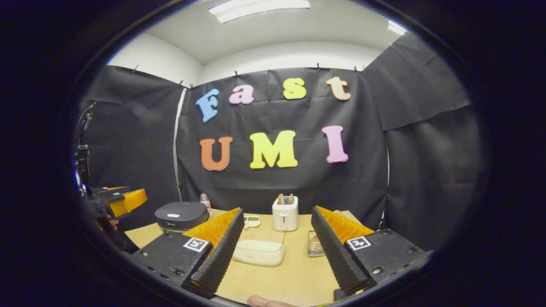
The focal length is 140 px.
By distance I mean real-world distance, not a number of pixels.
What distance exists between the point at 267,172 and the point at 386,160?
3.174 ft

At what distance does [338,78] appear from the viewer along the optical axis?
1029 millimetres

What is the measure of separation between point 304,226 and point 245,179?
586 mm

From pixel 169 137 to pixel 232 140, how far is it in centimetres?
67.1

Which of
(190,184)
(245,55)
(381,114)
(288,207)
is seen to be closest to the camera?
(288,207)

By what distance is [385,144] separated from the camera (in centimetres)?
83.8

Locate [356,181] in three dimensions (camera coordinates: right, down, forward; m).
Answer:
(0.614, 0.209, 0.883)

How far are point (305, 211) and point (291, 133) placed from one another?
67.9 cm

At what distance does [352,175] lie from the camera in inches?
35.23

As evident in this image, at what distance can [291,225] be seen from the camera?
61.5 centimetres

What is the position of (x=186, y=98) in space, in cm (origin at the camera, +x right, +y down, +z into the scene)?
(-91.8, -69.0, 109.6)

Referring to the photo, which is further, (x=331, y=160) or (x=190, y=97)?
(x=190, y=97)

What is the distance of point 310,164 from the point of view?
3.163 ft

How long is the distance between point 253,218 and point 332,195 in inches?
23.21

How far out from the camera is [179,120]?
1.059m

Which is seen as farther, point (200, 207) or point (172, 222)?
point (200, 207)

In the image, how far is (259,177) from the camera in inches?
40.08

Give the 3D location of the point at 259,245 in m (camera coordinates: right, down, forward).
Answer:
(-0.059, 0.394, 0.425)

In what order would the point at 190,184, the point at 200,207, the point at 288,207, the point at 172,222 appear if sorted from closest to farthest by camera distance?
the point at 172,222, the point at 200,207, the point at 288,207, the point at 190,184

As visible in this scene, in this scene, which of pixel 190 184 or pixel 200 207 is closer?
pixel 200 207

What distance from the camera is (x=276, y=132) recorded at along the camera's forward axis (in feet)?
3.447

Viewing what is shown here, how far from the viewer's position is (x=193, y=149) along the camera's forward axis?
3.453 feet

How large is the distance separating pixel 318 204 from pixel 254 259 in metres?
0.714
